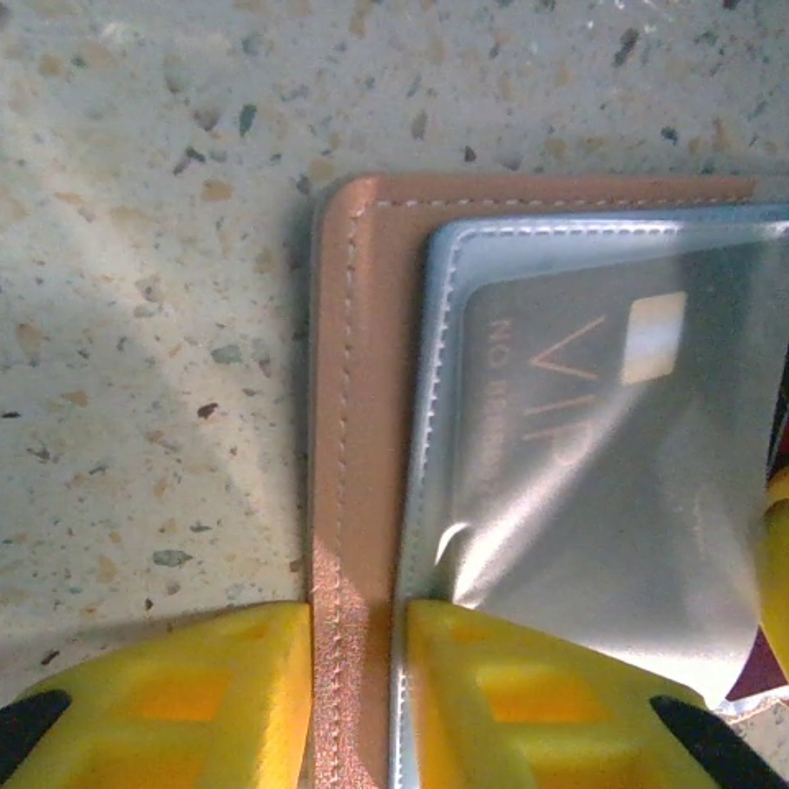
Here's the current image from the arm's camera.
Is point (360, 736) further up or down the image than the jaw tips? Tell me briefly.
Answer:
In the image, point (360, 736) appears further down.
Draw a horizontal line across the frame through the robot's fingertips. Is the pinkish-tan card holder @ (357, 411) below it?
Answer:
No.
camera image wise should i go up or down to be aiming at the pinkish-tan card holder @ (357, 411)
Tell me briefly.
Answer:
Move up in the image.
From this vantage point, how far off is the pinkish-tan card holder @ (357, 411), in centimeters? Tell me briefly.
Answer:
Somewhere near 8cm.
